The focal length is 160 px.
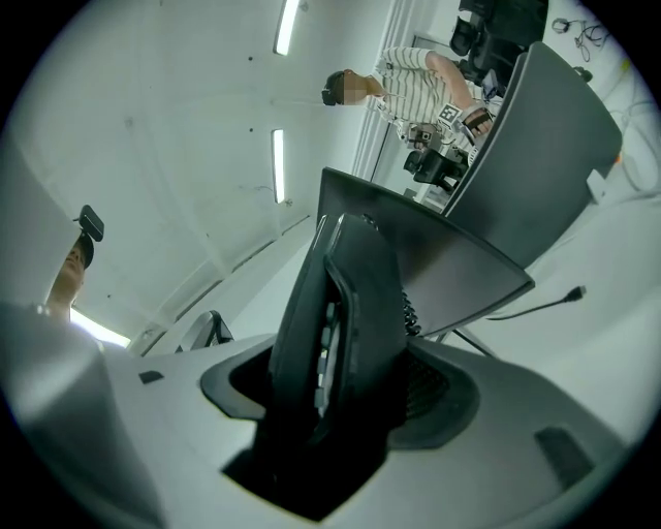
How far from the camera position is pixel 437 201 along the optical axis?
2528 millimetres

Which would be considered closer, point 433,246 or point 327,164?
point 433,246

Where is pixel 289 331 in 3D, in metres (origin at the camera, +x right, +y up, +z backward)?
(-0.026, -0.042, -0.087)

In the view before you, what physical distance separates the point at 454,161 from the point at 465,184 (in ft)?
6.923

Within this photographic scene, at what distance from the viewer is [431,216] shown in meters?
0.168

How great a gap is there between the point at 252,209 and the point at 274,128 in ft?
5.042

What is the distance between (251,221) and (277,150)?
5.181 feet

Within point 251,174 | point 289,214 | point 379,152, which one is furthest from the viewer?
point 289,214

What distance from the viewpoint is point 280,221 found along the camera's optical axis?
374.3 centimetres

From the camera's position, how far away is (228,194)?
217.3 centimetres

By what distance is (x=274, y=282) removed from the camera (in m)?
2.951

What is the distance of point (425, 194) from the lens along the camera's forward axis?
2115 mm

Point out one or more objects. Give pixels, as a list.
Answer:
- telephone (346, 301)

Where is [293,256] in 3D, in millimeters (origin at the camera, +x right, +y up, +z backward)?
(-879, 81, -3394)

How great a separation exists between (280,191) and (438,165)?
7.723 feet

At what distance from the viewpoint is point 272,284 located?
291.2 centimetres

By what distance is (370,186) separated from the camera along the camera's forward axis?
178 millimetres

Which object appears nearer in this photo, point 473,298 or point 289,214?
point 473,298
